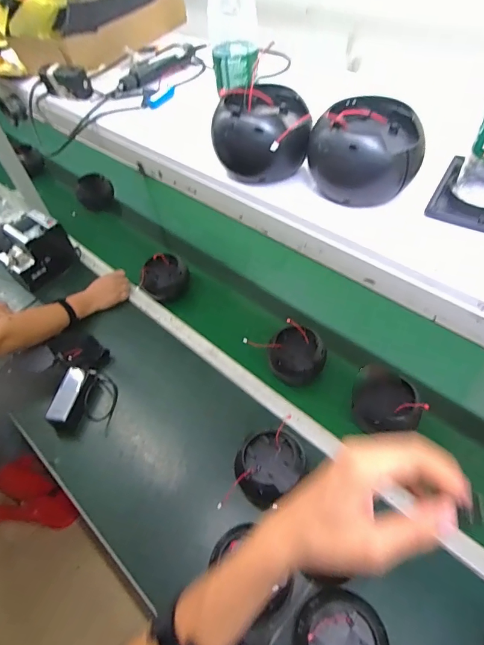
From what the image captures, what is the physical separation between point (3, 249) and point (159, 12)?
78.8 centimetres

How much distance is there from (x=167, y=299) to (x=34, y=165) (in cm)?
98.9

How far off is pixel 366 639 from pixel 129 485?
1.594 ft

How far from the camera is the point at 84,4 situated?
713mm

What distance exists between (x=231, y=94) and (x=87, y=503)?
0.767 meters

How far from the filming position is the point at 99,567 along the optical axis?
1374mm

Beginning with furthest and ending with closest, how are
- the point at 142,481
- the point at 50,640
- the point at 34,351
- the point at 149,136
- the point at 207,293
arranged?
the point at 50,640 → the point at 207,293 → the point at 34,351 → the point at 142,481 → the point at 149,136

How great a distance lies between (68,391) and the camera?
2.878 ft

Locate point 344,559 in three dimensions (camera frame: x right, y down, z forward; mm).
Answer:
(69, 160, 262)

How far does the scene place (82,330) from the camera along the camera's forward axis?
1.041 metres

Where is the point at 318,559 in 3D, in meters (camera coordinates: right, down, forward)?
(0.053, 0.163, 0.267)

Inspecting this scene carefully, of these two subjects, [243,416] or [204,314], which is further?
[204,314]

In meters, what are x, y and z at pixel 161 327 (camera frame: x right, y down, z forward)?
(-0.210, 0.014, 1.032)

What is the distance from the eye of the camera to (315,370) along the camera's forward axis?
0.847 metres

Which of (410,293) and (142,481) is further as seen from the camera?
(142,481)

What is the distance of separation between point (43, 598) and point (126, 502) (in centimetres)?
92.4

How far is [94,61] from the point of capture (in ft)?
2.672

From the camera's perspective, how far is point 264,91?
1.664 feet

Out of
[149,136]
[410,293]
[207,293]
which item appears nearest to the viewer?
[410,293]

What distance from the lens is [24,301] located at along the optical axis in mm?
1180

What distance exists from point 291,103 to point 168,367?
2.102ft

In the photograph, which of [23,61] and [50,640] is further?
[50,640]

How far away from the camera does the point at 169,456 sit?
2.679 ft
